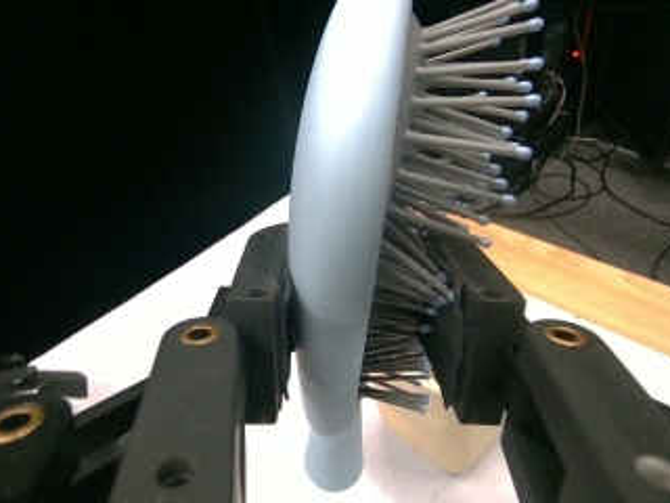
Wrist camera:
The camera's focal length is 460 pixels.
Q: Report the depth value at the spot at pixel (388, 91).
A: 6.9 centimeters
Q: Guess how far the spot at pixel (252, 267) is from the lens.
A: 8.7 centimeters
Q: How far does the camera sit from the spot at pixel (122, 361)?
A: 46.2 centimeters
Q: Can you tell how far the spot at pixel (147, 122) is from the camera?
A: 106.4 centimeters
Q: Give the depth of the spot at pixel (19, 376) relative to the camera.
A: 36.4 centimeters
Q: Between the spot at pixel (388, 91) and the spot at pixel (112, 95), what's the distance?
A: 109.3 centimeters
